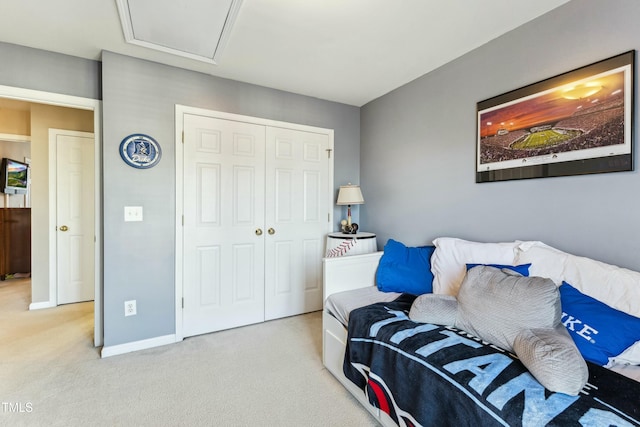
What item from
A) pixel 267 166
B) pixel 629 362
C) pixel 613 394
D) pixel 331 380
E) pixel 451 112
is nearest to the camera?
pixel 613 394

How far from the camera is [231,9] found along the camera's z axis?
5.51 feet

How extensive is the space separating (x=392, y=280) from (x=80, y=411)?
202 centimetres

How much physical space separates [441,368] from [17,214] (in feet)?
20.2

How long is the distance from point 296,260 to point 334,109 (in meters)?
1.69

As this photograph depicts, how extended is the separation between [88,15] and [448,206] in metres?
2.77

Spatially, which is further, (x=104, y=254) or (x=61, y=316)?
(x=61, y=316)

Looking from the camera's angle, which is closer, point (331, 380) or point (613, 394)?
point (613, 394)

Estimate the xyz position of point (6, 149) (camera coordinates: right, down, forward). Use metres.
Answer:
(-5.08, -1.04, 4.68)

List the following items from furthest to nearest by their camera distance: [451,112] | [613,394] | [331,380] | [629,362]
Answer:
[451,112]
[331,380]
[629,362]
[613,394]

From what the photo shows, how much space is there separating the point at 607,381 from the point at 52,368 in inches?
121

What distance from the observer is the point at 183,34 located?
6.38 ft

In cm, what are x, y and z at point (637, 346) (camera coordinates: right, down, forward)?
(126, 53, 114)

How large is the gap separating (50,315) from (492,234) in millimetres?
4156

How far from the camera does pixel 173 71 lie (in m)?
2.40

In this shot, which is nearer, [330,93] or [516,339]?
[516,339]

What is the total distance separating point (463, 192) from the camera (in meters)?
2.21

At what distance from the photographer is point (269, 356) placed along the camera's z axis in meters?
2.21

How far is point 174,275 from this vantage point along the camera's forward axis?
243cm

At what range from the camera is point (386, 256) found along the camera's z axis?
2256 millimetres

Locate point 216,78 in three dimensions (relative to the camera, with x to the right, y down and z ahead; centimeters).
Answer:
(-93, -121, 258)

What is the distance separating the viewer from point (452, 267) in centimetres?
196

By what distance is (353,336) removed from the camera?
164cm
